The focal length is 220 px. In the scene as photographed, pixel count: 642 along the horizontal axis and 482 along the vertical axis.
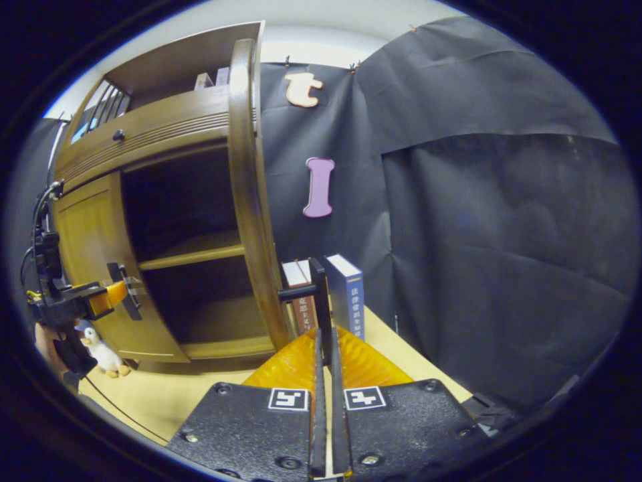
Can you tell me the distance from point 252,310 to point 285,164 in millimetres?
761

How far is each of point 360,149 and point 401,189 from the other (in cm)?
35.9

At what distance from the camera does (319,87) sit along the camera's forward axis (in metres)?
0.951

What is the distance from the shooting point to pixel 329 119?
983 millimetres

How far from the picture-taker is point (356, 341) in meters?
0.116

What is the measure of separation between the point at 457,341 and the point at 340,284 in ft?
2.055

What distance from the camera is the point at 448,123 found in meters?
0.506

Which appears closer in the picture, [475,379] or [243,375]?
[243,375]

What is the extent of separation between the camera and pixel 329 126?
3.228ft

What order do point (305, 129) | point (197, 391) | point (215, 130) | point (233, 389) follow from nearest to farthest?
point (233, 389), point (215, 130), point (197, 391), point (305, 129)

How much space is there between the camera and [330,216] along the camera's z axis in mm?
1099

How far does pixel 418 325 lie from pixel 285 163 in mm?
1110

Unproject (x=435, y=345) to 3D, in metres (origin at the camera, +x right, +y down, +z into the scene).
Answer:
(0.527, 0.544, 0.780)

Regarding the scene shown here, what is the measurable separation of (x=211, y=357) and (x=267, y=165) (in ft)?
3.007

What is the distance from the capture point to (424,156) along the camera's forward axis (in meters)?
0.673

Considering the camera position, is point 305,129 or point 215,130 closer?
point 215,130

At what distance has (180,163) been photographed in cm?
35.0

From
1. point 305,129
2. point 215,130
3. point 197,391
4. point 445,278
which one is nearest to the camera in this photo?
point 215,130

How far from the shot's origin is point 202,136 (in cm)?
29.5

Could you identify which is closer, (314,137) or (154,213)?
(154,213)

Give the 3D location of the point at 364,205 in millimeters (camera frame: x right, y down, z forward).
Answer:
(232, -216, 1110)

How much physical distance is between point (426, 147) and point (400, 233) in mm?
495

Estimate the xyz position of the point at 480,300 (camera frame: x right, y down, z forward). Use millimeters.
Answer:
(527, 217, 541)
